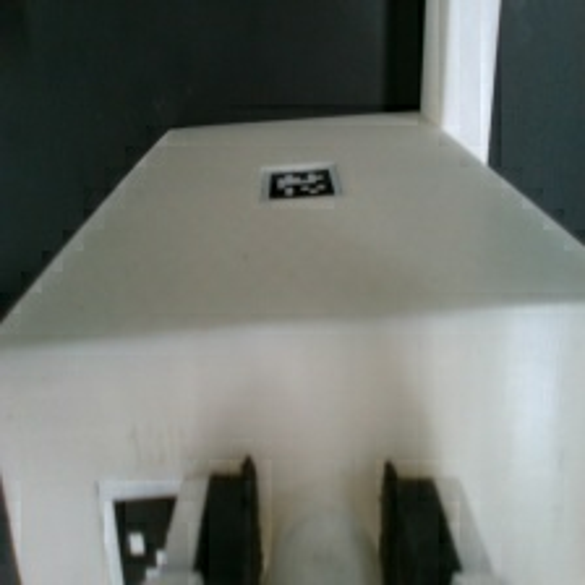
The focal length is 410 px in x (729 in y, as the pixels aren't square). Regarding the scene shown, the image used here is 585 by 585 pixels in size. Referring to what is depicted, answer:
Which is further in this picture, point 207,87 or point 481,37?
point 207,87

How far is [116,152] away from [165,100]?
0.03 metres

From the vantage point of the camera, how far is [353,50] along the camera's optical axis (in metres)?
0.19

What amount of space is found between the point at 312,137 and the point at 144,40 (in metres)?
0.10

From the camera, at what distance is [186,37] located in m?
0.19

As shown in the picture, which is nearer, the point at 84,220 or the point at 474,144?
the point at 474,144

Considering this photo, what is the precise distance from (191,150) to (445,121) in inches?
4.26

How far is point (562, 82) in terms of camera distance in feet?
0.66

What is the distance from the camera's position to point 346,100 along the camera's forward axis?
19.8cm

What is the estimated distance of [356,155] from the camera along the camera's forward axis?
12.2cm

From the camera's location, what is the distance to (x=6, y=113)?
0.20 metres

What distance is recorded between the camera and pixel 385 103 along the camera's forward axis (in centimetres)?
19.9

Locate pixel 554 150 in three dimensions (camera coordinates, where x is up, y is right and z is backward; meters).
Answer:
(0.039, 0.129, -0.207)

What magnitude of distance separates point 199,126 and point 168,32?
2.7 cm

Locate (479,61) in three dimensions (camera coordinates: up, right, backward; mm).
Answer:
(52, 75, -170)

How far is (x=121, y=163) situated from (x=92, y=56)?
0.03 meters

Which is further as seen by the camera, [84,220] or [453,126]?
[84,220]

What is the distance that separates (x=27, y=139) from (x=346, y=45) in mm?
154

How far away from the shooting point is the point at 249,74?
0.19 m

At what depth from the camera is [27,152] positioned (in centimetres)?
19.9

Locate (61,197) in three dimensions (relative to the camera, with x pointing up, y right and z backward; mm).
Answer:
(25, -116, -204)
